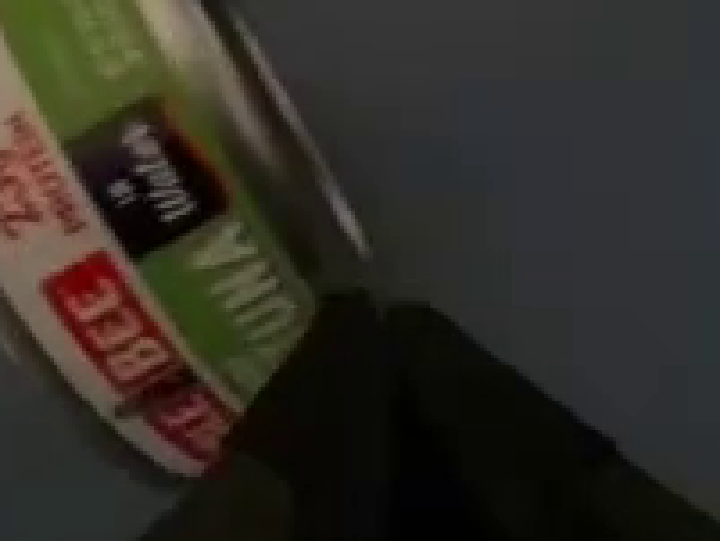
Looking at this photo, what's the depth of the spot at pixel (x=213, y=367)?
13 centimeters.
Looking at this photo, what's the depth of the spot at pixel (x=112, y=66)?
11 centimeters.
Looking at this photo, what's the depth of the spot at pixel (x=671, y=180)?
17 centimeters.
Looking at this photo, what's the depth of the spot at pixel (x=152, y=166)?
11 centimeters.
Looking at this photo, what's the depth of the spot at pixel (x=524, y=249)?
18 centimeters.
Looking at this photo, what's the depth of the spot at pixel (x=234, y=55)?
12 centimeters.
